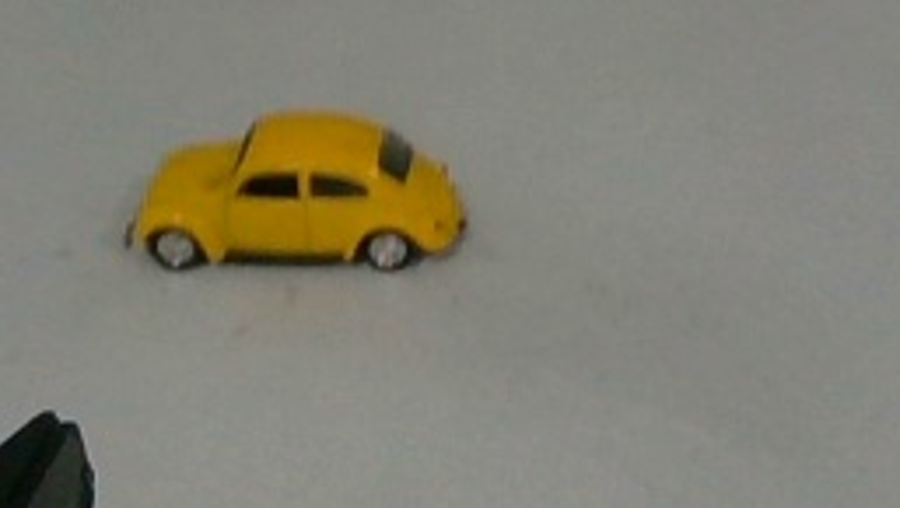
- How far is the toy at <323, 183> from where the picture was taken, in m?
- 0.471 metres
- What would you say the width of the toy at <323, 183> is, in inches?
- 2.0 inches
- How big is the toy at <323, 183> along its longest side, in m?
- 0.108 metres
